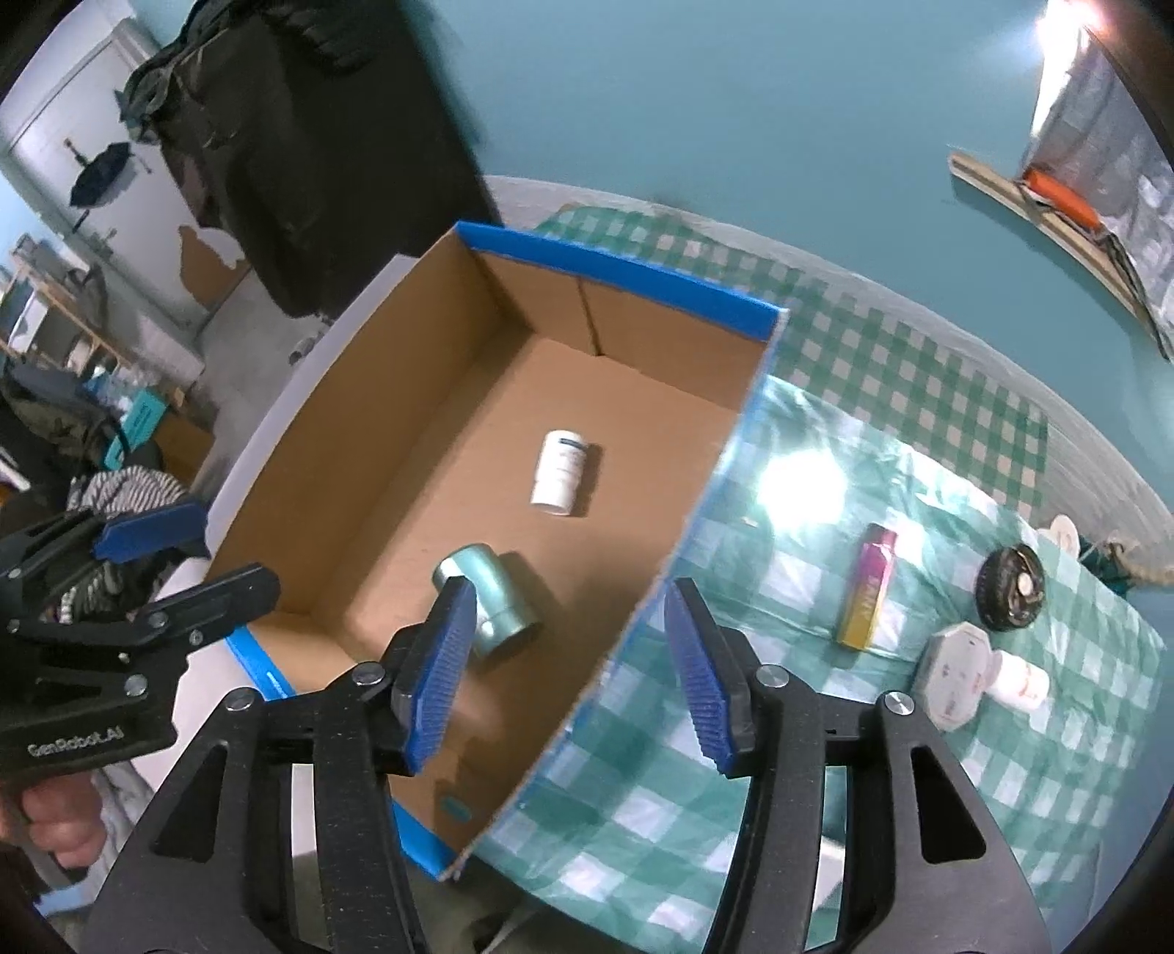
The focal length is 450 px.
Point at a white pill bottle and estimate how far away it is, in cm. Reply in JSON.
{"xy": [562, 470], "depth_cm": 27.6}
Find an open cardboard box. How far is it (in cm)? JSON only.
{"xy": [705, 500], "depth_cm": 16.9}
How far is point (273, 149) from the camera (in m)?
0.530
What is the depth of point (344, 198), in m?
0.724
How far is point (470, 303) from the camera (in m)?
0.320
